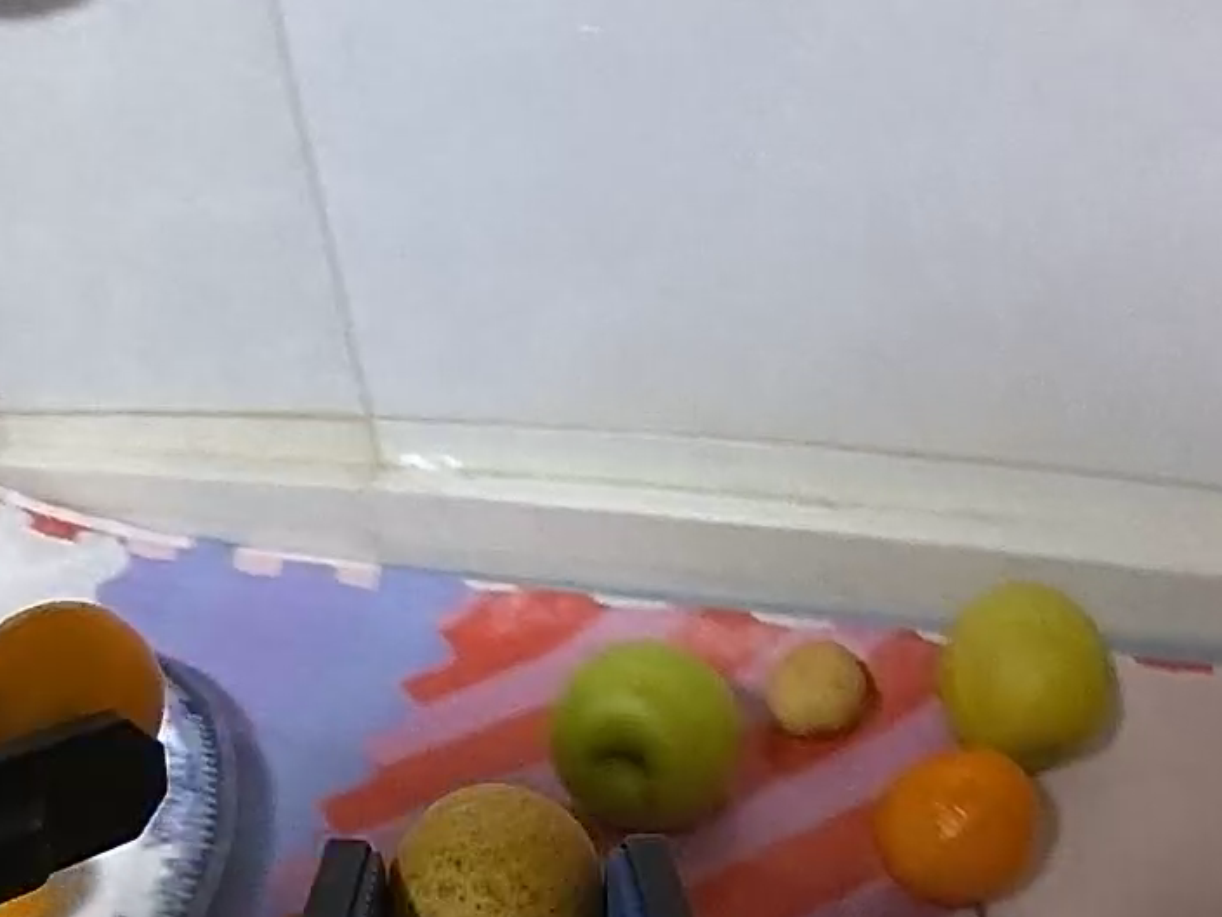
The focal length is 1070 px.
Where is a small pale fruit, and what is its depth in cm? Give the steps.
Pixel: (814, 690)
Edge pixels: (778, 730), (854, 654)
Size in the image = sqrt((854 - 778)**2 + (730 - 654)**2) = 107 px
Real size ~ 3.0 cm
Distance from the camera = focal length * real size / size in the image = 1070 * 3.0 / 107 = 30.0 cm
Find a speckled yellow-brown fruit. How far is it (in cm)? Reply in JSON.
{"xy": [492, 902], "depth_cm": 11.3}
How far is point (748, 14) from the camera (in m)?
0.236
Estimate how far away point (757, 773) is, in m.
0.286
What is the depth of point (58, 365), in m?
0.412
